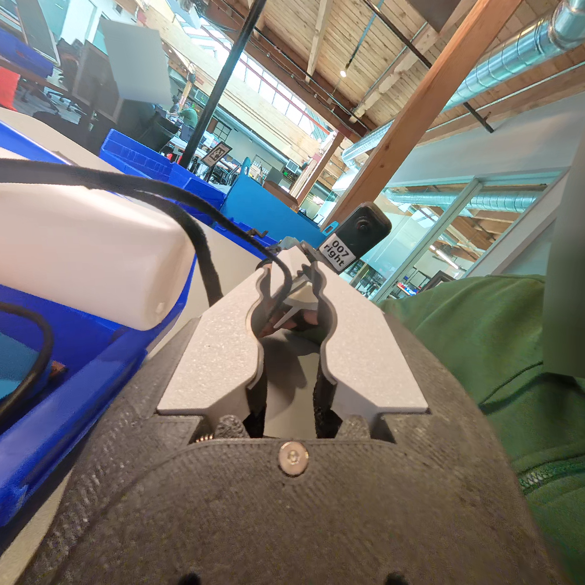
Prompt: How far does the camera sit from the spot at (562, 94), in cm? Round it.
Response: That's 224cm.

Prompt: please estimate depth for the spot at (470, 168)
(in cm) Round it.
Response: 289cm or so.

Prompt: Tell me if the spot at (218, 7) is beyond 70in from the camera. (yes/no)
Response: yes

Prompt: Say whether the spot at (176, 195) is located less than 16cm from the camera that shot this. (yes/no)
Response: yes

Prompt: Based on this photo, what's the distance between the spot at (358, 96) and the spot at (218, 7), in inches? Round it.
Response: ~114in

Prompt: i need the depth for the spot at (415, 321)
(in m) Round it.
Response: Its depth is about 0.39m.

